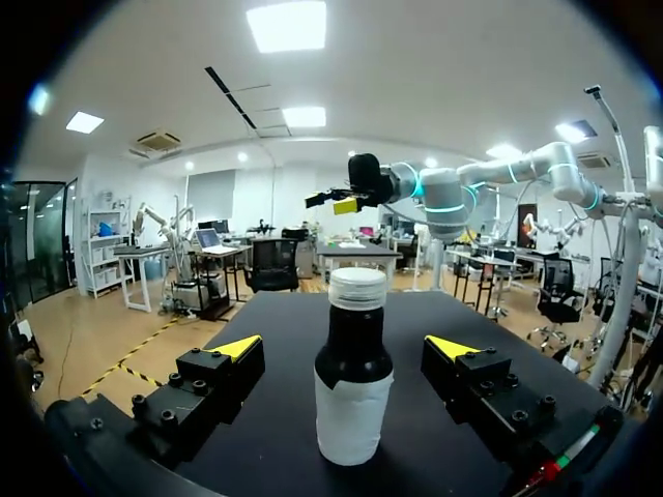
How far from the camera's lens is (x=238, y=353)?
0.083m

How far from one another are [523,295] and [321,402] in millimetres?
4803

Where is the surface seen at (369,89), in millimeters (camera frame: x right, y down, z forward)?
(318, -1749, 1802)

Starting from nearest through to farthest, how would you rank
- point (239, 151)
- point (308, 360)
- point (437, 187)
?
point (308, 360) < point (437, 187) < point (239, 151)

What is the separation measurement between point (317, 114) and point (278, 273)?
78.99 inches

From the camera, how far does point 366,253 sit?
1862 millimetres

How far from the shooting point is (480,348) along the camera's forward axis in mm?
368

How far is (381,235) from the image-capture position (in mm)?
4513

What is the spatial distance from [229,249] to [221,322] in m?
0.796

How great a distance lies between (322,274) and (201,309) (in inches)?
86.81

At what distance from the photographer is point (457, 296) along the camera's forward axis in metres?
2.981

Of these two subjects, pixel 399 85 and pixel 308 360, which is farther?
pixel 399 85

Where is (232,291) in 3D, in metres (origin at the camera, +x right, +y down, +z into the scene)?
(-1.577, 0.524, 2.964)

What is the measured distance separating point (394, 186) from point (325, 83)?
2.015 meters

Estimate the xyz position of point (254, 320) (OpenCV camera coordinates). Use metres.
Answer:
(-0.209, 0.159, 0.499)

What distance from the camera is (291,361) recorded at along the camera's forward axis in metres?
0.346

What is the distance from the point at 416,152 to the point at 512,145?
5.719 ft

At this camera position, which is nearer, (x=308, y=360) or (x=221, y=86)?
(x=308, y=360)

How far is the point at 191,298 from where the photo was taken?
6.763ft

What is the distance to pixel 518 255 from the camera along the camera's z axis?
2.806 m

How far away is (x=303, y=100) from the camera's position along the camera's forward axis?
80.55 inches

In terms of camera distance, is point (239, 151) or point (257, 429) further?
point (239, 151)

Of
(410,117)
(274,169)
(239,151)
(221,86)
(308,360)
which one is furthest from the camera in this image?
(274,169)
